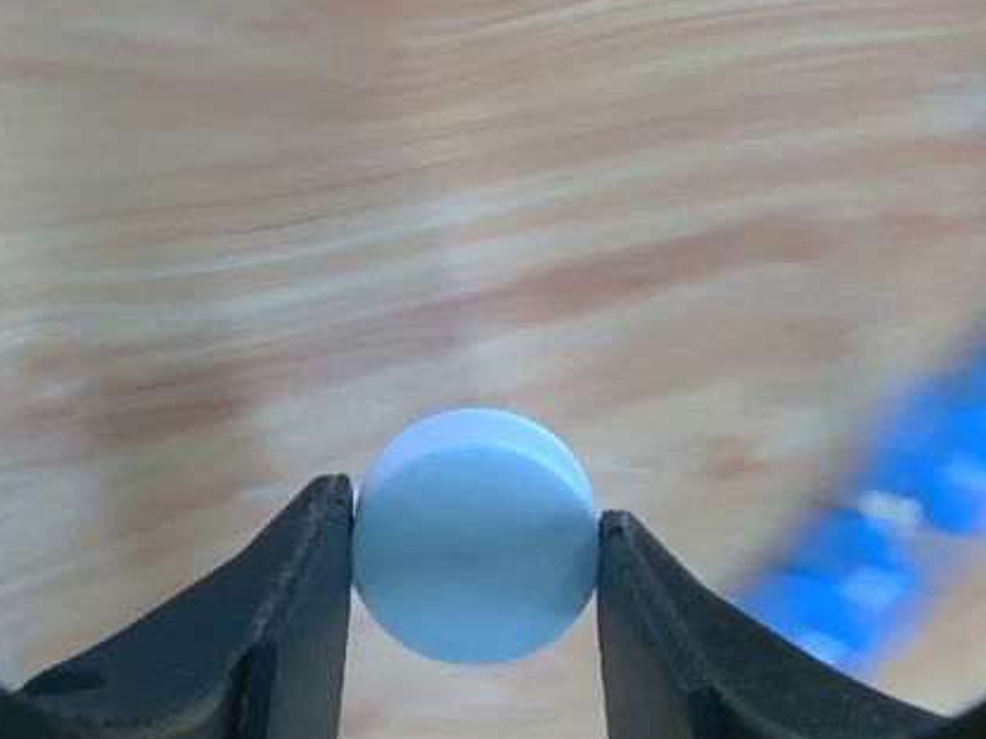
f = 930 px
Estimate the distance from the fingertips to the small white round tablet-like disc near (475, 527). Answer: About 12 mm.
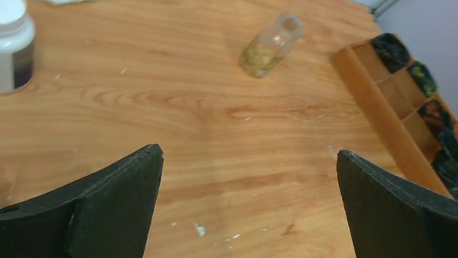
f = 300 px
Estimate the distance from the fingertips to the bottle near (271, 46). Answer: About 283 mm.
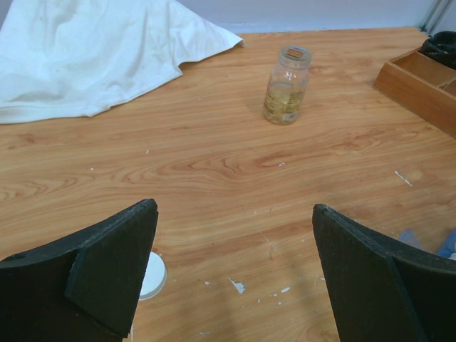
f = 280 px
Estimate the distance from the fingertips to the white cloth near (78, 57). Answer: About 376 mm.
